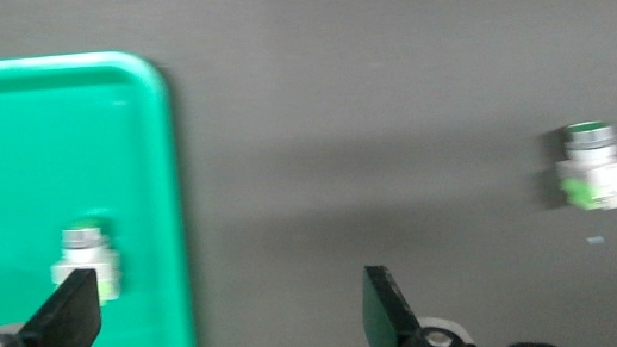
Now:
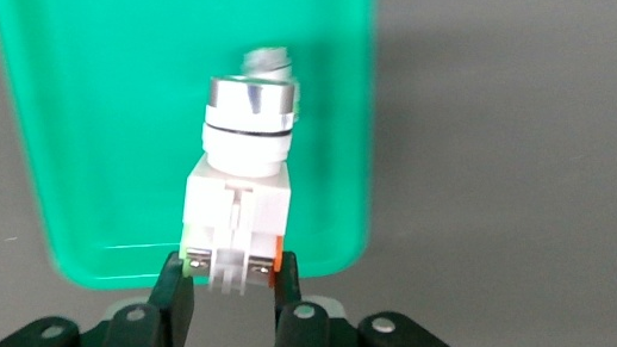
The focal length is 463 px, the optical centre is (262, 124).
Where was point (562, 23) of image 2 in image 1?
[377, 191]
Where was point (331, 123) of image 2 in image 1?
[159, 295]
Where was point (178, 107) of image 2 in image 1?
[5, 282]
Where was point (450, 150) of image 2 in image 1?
[287, 320]
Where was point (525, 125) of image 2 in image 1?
[361, 292]
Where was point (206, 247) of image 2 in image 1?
moved
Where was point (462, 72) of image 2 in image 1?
[286, 241]
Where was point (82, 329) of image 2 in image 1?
on the gripper
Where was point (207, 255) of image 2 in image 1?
moved
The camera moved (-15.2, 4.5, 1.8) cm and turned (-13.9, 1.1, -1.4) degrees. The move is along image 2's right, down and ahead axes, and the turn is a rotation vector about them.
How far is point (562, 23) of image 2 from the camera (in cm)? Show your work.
In image 1: (377, 191)
Lens distortion: small
Without the rotation = (377, 191) rotated by (13.9, -1.1, 1.4) degrees = (367, 81)
Disparity in x = 367 - 562 = -195 px
Pixels from centre = 367 - 262 = 105 px
Depth = (focal length * move right - pixels from centre * move ahead) / disparity = (463 * (-15.2) - 105 * 1.8) / (-195) = (-7037.6 - 189) / (-195) = -7226.6 / (-195) = 37.1 cm
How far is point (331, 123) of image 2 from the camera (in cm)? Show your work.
In image 1: (159, 295)
Lens distortion: small
Without the rotation = (159, 295) rotated by (13.9, -1.1, 1.4) degrees = (153, 174)
Disparity in x = 153 - 331 = -178 px
Pixels from centre = 153 - 262 = -109 px
Depth = (focal length * move right - pixels from centre * move ahead) / disparity = (463 * (-15.2) - (-109) * 1.8) / (-178) = (-7037.6 - (-196.2)) / (-178) = -6841.4 / (-178) = 38.4 cm
